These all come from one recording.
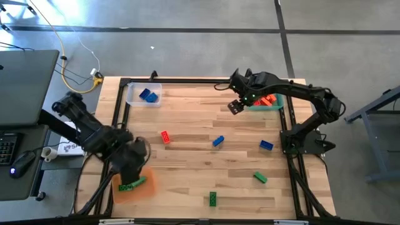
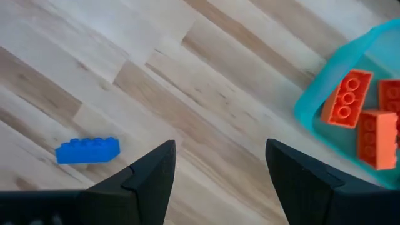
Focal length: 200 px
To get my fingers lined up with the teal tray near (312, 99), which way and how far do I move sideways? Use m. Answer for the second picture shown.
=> Right 0.106 m.
